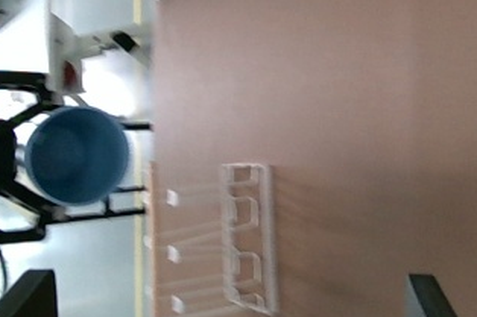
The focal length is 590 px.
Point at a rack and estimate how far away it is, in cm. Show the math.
Location: (240, 235)
Edge pixels: (208, 185), (215, 315)
Size in the image = sqrt((215 - 208)**2 + (315 - 185)**2) = 130 px
Physical size ~ 22.9 cm
Distance = focal length * physical size / size in the image = 590 * 22.9 / 130 = 103.9 cm
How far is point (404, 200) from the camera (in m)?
0.69
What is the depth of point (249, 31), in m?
0.99
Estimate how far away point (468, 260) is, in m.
0.61
